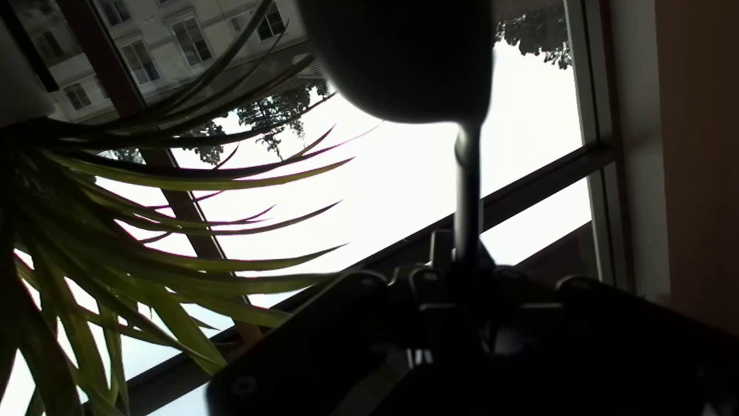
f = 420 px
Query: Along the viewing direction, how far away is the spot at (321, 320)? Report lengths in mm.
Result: around 103 millimetres
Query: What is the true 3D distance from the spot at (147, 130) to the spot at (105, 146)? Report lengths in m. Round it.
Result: around 0.03 metres
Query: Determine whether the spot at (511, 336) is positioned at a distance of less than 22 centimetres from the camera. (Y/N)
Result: Y
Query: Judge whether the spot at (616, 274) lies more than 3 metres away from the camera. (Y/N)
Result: N
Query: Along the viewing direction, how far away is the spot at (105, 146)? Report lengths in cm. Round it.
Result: around 27 centimetres
